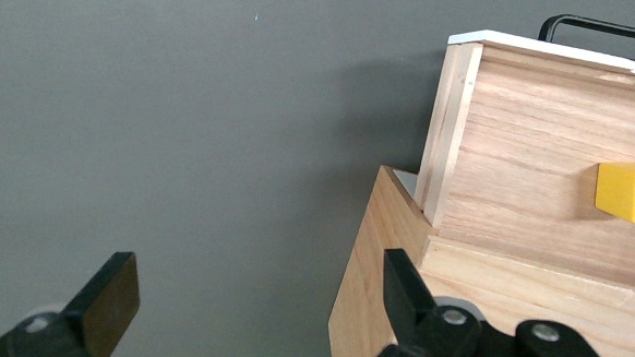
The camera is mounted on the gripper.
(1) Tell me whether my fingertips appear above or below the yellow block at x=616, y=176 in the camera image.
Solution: below
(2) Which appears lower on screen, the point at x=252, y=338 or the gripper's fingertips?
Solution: the point at x=252, y=338
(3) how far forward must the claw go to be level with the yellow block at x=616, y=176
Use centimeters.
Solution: about 25.9 centimeters
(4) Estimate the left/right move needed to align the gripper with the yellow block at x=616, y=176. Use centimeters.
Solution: right 34.1 centimeters
